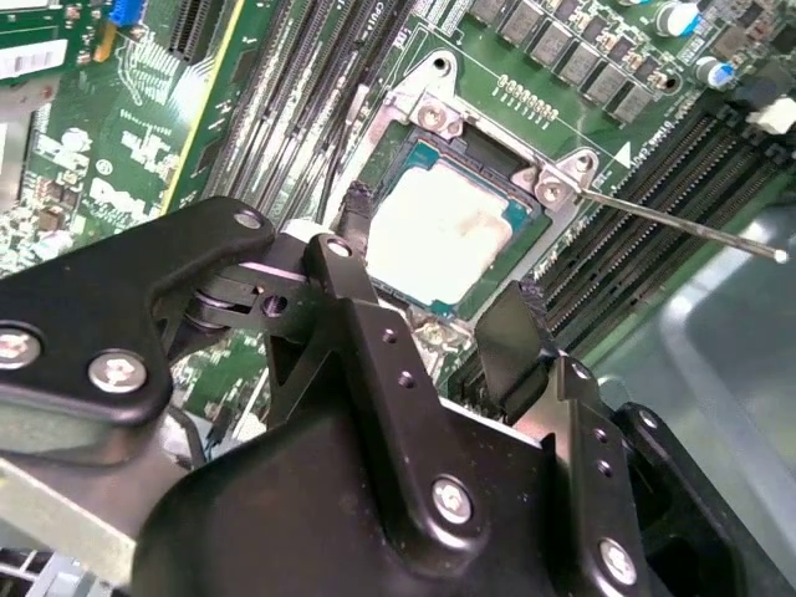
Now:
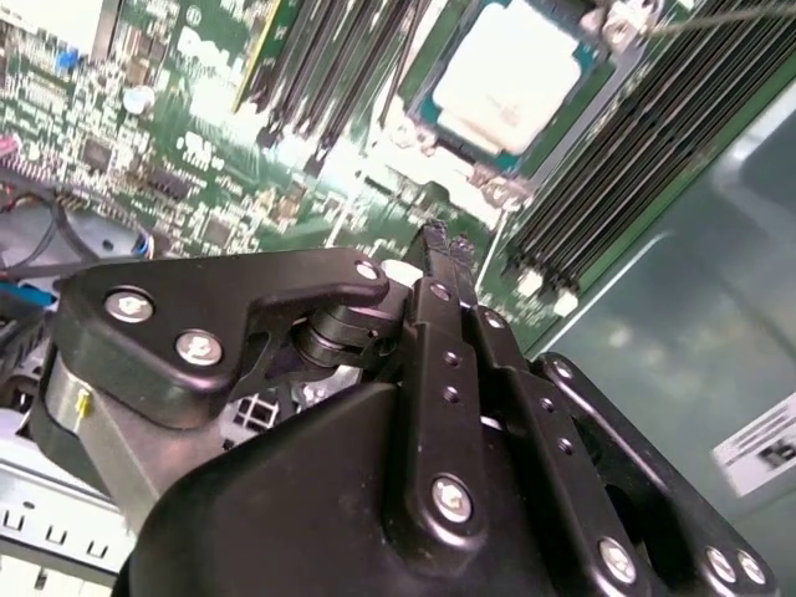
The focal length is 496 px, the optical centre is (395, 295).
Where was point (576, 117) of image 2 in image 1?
[513, 266]
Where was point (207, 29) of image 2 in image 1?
[119, 179]
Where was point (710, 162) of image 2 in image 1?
[657, 308]
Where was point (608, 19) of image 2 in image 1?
[540, 179]
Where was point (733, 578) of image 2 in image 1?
out of view
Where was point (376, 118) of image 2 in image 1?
hidden
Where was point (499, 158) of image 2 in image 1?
[433, 305]
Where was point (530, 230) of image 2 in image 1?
[471, 367]
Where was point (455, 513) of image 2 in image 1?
on the gripper
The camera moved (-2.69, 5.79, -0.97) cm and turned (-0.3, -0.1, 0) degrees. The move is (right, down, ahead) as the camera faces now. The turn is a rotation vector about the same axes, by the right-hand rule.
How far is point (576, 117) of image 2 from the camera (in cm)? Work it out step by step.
Match in image 1: (513, 266)
Lens distortion: small
Corrected for the turn = (513, 266) rotated by (0.3, 0.1, 0) degrees = (514, 263)
Shift in y = 263 - 117 = 146 px
Pixels from centre = 263 - 295 = -32 px
Depth = (focal length * move down - pixels from centre * move ahead) / shift = (496 * 5.79 - (-32) * (-0.97)) / 146 = (2871.84 - 31.04) / 146 = 2840.8 / 146 = 19.5 cm
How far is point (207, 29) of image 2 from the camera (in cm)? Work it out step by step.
Match in image 1: (119, 179)
Lens distortion: small
Corrected for the turn = (119, 179) rotated by (0.3, 0.1, 0) degrees = (120, 176)
Shift in y = 176 - 29 = 147 px
Pixels from centre = 176 - 295 = -119 px
Depth = (focal length * move down - pixels from centre * move ahead) / shift = (496 * 5.79 - (-119) * (-0.97)) / 147 = (2871.84 - 115.43) / 147 = 2756.41 / 147 = 18.8 cm
